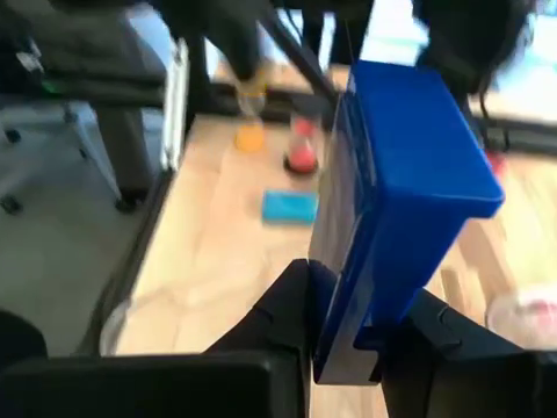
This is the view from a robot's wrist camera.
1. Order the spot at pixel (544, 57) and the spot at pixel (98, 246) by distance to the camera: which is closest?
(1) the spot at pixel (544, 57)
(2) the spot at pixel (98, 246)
(2) the spot at pixel (98, 246)
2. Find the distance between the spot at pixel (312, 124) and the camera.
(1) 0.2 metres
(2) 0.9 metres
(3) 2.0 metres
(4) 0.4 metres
(4) 0.4 metres
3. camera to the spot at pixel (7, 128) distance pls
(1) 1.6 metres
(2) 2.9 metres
(1) 1.6 metres
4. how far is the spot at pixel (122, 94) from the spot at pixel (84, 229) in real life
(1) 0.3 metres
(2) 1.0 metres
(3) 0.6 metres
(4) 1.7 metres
(2) 1.0 metres
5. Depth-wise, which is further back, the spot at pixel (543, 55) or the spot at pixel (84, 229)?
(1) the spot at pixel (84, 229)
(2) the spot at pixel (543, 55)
(2) the spot at pixel (543, 55)
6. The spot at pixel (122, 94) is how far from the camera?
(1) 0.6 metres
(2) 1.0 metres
(1) 0.6 metres
